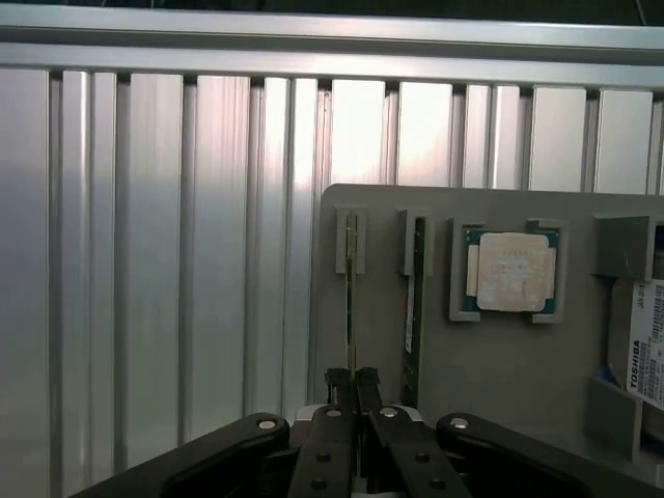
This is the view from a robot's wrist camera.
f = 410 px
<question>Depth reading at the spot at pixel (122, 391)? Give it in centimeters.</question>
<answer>Relative to the camera, the spot at pixel (122, 391) sits at a depth of 25.0 cm.</answer>
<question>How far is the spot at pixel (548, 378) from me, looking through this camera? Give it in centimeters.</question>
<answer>The distance from the camera to the spot at pixel (548, 378) is 24.0 cm.</answer>
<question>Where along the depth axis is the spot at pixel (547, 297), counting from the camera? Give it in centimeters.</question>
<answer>The z-distance from the camera to the spot at pixel (547, 297) is 22.6 cm.</answer>
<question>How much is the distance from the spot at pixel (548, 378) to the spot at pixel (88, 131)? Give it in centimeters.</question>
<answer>The real-world distance between the spot at pixel (548, 378) and the spot at pixel (88, 131) is approximately 31.2 cm.</answer>
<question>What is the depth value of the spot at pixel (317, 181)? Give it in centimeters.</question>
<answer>The camera depth at the spot at pixel (317, 181) is 24.5 cm.</answer>
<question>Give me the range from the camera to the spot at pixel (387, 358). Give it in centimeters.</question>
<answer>The camera depth at the spot at pixel (387, 358) is 23.9 cm.</answer>
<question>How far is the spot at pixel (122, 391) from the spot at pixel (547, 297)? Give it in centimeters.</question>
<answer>The spot at pixel (122, 391) and the spot at pixel (547, 297) are 25.7 cm apart.</answer>
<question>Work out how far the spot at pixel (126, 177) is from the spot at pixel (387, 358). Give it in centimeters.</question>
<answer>The distance from the spot at pixel (126, 177) to the spot at pixel (387, 358) is 19.0 cm.</answer>
